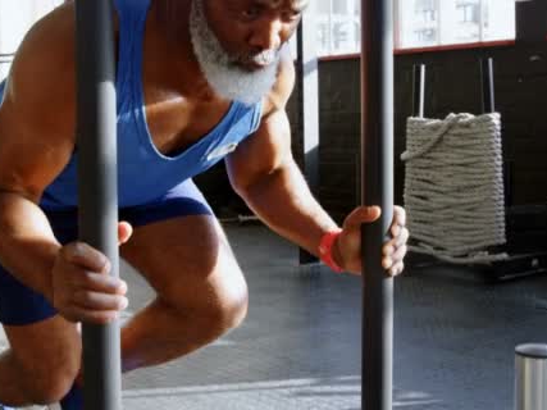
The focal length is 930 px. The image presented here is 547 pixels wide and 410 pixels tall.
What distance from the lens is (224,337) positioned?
9.52 ft

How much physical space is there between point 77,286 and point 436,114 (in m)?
4.09

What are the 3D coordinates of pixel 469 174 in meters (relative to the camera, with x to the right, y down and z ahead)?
(0.79, -0.12, 3.77)

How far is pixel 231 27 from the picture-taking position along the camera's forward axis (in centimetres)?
121

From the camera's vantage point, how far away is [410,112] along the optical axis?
495 centimetres

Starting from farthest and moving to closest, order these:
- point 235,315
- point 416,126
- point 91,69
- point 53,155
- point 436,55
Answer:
1. point 436,55
2. point 416,126
3. point 235,315
4. point 53,155
5. point 91,69

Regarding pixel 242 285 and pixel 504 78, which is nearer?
pixel 242 285

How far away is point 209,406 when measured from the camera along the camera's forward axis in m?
2.25

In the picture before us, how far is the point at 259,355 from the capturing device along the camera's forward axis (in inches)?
106

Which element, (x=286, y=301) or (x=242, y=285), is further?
(x=286, y=301)

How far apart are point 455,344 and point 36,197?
179cm

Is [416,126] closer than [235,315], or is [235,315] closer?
[235,315]

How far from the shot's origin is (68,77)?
1.21 m

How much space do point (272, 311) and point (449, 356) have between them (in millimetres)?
783

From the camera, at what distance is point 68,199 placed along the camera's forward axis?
1589mm

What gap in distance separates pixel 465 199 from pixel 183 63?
8.46ft

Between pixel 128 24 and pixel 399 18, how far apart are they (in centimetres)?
400

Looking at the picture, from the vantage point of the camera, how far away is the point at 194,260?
1693mm

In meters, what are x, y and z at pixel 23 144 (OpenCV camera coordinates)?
(-0.33, -0.08, 1.22)

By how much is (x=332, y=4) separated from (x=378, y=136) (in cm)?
465

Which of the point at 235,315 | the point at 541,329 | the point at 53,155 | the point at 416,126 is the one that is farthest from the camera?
the point at 416,126

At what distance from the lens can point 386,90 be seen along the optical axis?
923 millimetres

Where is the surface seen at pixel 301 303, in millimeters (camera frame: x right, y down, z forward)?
(103, 358, 3408)
